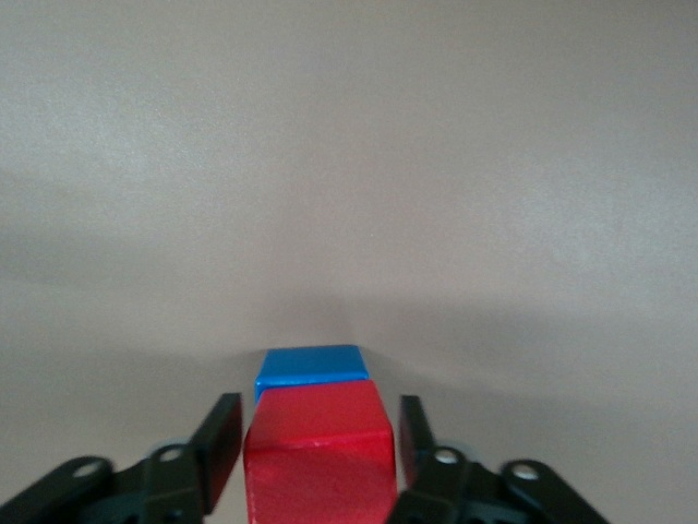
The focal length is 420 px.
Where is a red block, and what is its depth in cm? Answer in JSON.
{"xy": [320, 464], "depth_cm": 13.3}
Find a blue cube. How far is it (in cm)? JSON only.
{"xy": [310, 366], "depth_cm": 19.3}
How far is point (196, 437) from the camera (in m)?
0.125
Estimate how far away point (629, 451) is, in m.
0.243
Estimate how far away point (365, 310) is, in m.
0.225
